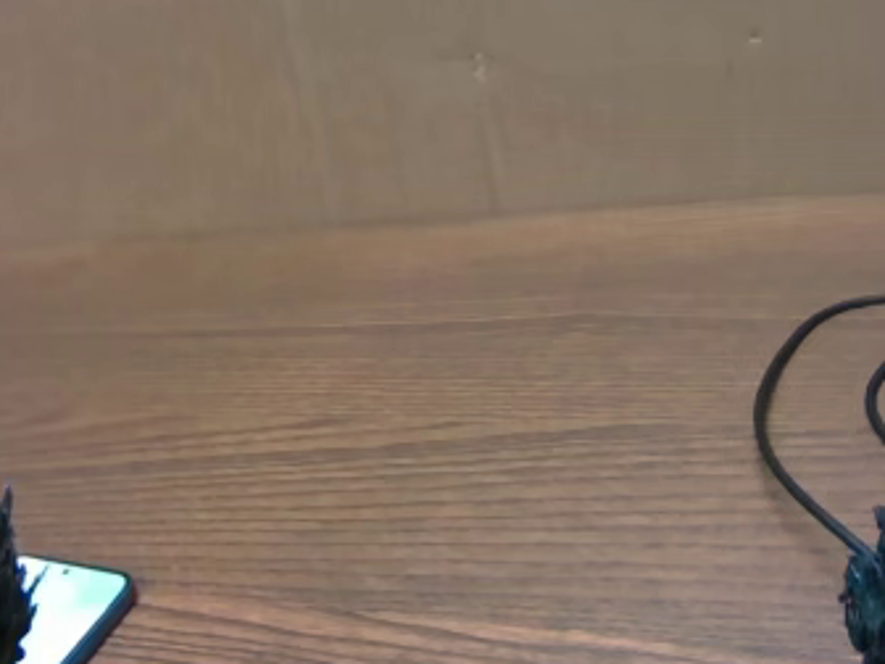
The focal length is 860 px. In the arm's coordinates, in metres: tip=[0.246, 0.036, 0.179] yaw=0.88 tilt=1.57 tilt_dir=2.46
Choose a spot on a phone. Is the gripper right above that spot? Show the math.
Phone: pixel (85, 594)
Where the gripper would land: below the picture
Error right in the picture ≈ -0.195 m
Error up in the picture ≈ 0.188 m
Picture right, in the arm's axes = (cos(yaw), sin(yaw)) = (cos(0.88), sin(0.88)) = (0.637, 0.771)
Picture up, in the arm's axes = (-sin(yaw), cos(yaw)) = (-0.771, 0.637)
Move = error right × picture right + error up × picture up = -0.195 × (0.637, 0.771) + 0.188 × (-0.771, 0.637) = (-0.269, -0.031) m
Goal = tip + move = (0.246, 0.036) + (-0.269, -0.031) = (-0.023, 0.005) m
Distance to move = √((-0.269)² + (-0.031)²) = 0.271 m
Lined up (within 0.02 m)? 0.271 ≥ 0.02, so no
